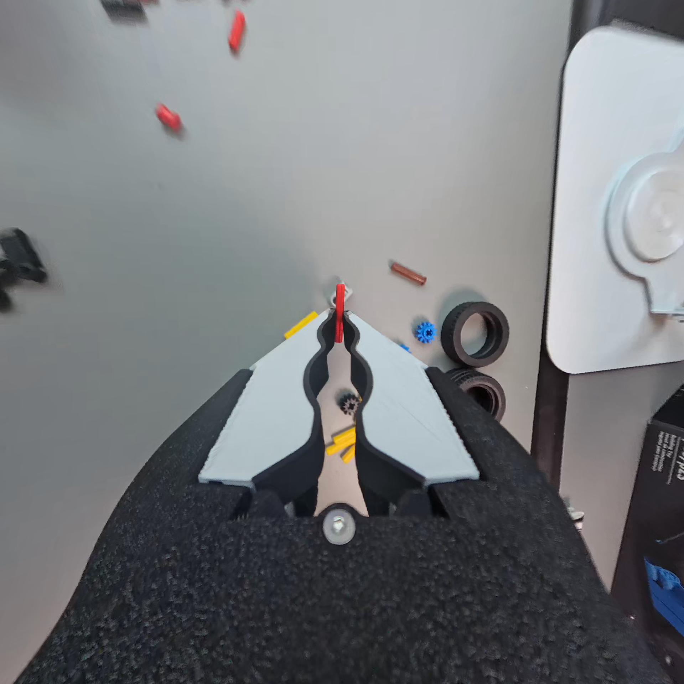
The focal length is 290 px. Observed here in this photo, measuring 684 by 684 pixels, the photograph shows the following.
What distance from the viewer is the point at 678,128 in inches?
8.25

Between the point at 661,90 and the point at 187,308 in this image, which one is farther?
the point at 661,90

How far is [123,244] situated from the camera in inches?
5.74

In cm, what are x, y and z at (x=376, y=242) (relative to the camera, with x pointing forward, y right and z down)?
(17.5, 2.1, -6.1)

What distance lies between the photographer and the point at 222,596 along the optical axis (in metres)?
0.04

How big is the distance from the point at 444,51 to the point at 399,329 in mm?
165

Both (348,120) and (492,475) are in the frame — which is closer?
(492,475)

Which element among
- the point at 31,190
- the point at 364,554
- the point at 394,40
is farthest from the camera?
the point at 394,40

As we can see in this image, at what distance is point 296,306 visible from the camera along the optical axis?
17.0 cm

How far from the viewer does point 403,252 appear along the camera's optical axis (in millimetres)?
180

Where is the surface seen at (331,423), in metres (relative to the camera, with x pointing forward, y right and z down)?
(0.184, -0.007, 0.053)

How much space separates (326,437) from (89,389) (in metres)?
0.13

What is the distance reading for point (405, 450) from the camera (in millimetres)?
69

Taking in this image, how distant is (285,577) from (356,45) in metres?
0.23

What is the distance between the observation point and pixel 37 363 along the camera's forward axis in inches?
5.66

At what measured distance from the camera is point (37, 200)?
0.444 feet

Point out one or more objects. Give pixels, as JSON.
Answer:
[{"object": "red axle", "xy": [340, 313]}]

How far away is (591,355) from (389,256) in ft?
0.59
